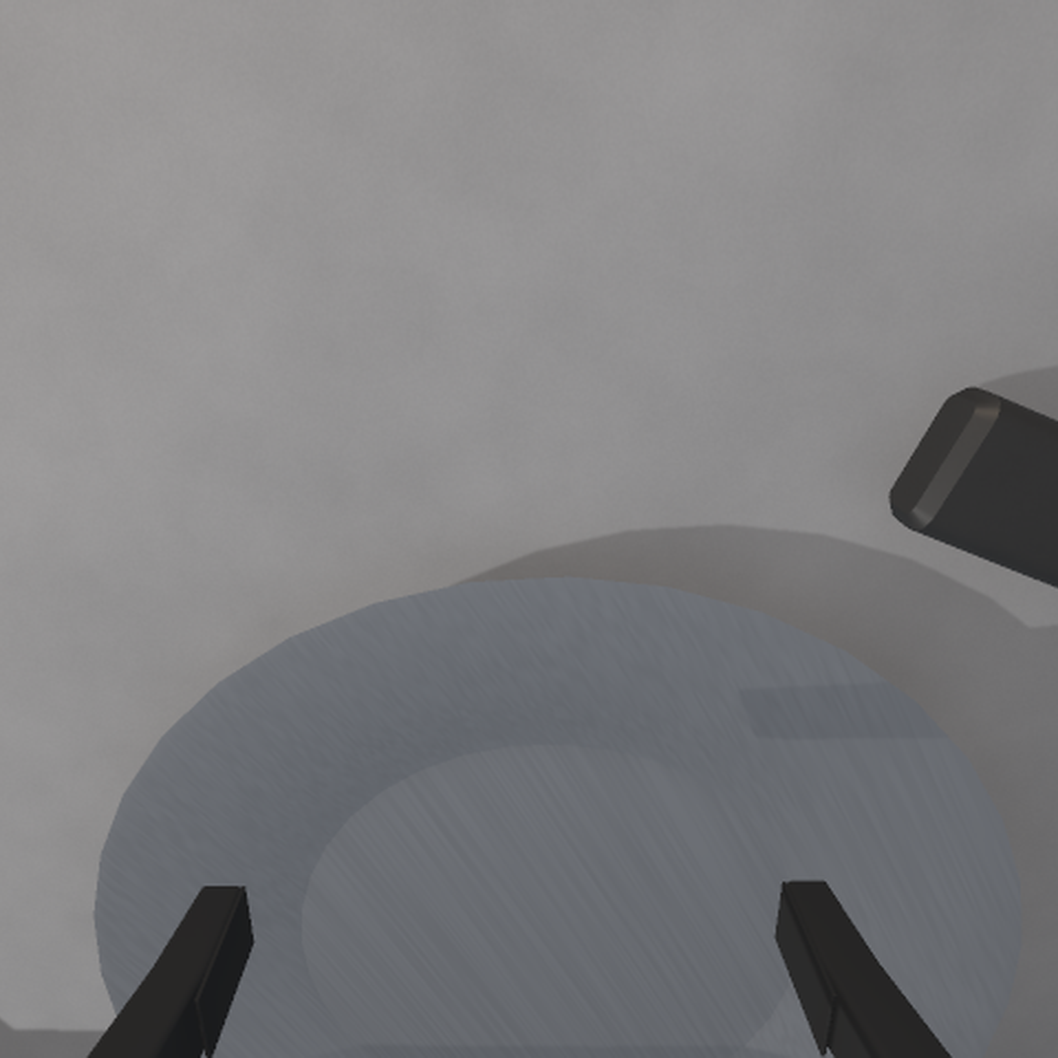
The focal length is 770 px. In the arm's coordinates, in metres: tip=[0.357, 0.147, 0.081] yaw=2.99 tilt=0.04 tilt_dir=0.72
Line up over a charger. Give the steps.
Charger: pixel (1034, 494)
Where the gripper would land: (517, 738)
Error right in the picture ≈ 0.103 m
Error up in the picture ≈ 0.068 m
Picture right, in the arm's axes = (cos(yaw), sin(yaw)) = (cos(2.99), sin(2.99)) = (-0.989, 0.151)
Picture up, in the arm's axes = (-sin(yaw), cos(yaw)) = (-0.151, -0.989)
Move = error right × picture right + error up × picture up = 0.103 × (-0.989, 0.151) + 0.068 × (-0.151, -0.989) = (-0.112, -0.052) m
Goal = tip + move = (0.357, 0.147) + (-0.112, -0.052) = (0.245, 0.095) m
Length of the move = √((-0.112)² + (-0.052)²) = 0.123 m
Lined up to begin with (within 0.02 m)? 0.123 ≥ 0.02, so no
